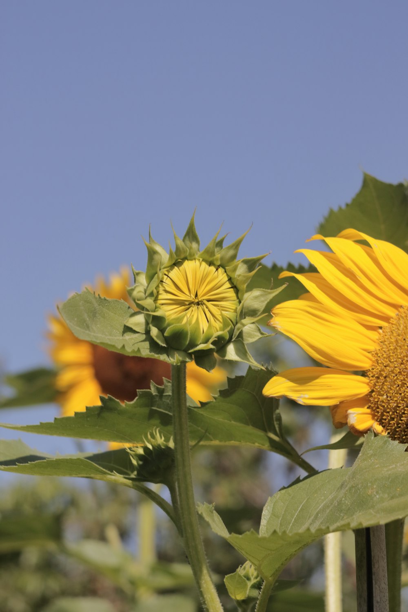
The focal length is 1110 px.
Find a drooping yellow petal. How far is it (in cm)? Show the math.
Pixel: (324, 334)
Edge pixels: (273, 308), (371, 360)
Size in the image = √((371 - 273)² + (360 - 308)²) = 111 px
True size ≈ 6.5 cm
Distance = focal length · true size / size in the image = 1110 · 6.5 / 111 = 65.0 cm
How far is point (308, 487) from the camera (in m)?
0.616
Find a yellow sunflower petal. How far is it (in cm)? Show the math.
Pixel: (336, 299)
Edge pixels: (285, 271), (382, 325)
Size in the image = √((382 - 285)² + (325 - 271)²) = 111 px
True size ≈ 6.7 cm
Distance = focal length · true size / size in the image = 1110 · 6.7 / 111 = 67.0 cm
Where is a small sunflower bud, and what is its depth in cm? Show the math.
Pixel: (198, 301)
Edge pixels: (133, 270), (267, 334)
Size in the image = √((267 - 133)² + (334 - 270)²) = 148 px
True size ≈ 7.9 cm
Distance = focal length · true size / size in the image = 1110 · 7.9 / 148 = 59.2 cm
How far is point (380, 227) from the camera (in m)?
0.780
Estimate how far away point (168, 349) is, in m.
0.585
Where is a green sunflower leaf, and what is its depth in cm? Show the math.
Pixel: (111, 326)
Edge pixels: (64, 303), (190, 360)
Size in the image = √((190 - 64)² + (360 - 303)²) = 138 px
True size ≈ 7.2 cm
Distance = focal length · true size / size in the image = 1110 · 7.2 / 138 = 57.9 cm
